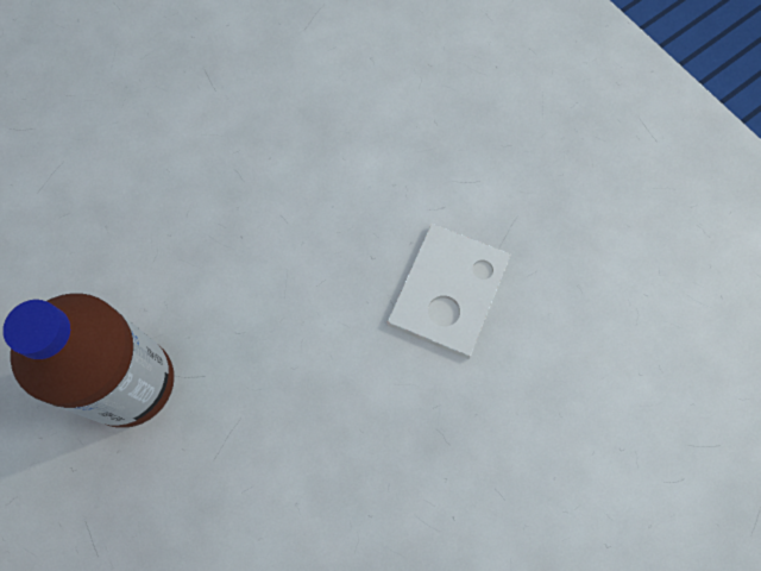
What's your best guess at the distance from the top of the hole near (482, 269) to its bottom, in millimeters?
4 mm
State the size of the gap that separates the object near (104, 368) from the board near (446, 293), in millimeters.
160 mm
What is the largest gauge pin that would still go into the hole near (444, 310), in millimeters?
24 mm
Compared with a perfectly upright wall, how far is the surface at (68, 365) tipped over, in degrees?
35°
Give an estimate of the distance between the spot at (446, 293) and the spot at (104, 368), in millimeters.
244 mm
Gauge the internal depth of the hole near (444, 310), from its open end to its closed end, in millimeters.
6 mm
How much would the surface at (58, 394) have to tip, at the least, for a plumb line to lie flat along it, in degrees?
35°
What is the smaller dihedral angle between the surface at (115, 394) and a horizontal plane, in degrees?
90°
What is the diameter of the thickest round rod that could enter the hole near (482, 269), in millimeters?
16 mm
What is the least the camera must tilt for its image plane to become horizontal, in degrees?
19°
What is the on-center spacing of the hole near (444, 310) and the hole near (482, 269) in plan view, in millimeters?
45 mm
